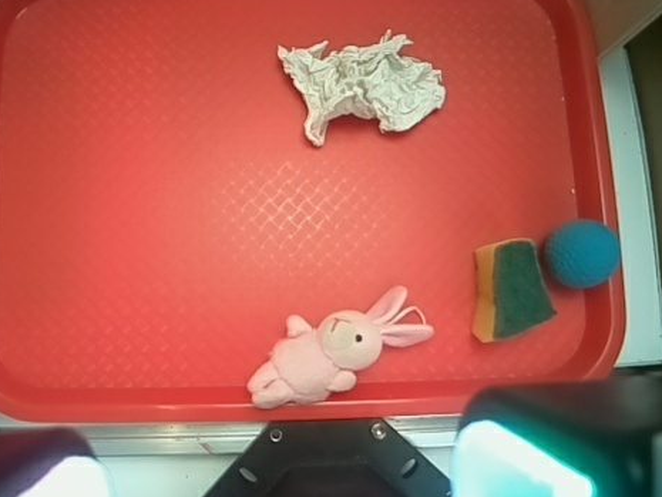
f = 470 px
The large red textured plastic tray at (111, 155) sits 290 millimeters from the camera.
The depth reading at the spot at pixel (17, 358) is 263 millimeters.
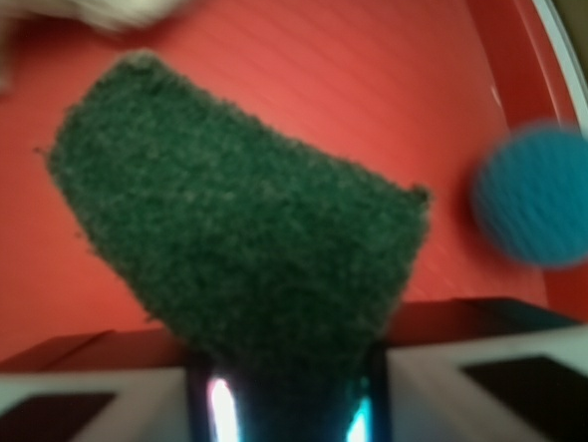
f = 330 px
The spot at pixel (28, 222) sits 94 millimeters from the camera.
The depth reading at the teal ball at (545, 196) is 93 millimeters.
